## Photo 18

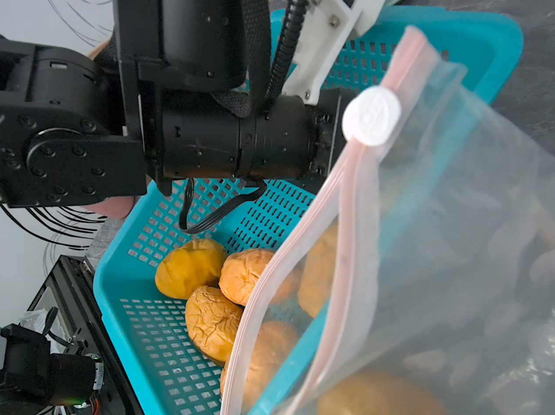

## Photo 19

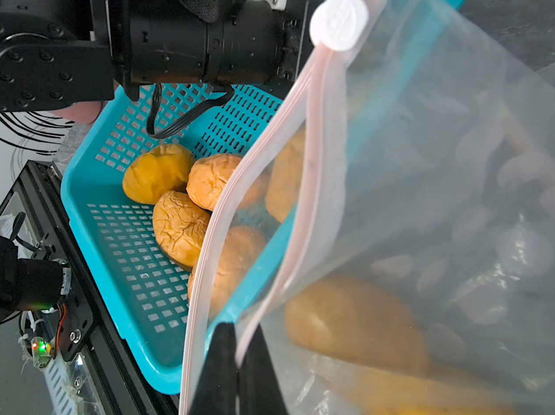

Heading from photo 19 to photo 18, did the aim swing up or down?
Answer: up
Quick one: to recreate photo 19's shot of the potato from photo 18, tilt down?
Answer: yes
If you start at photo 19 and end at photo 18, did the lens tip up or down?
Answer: up
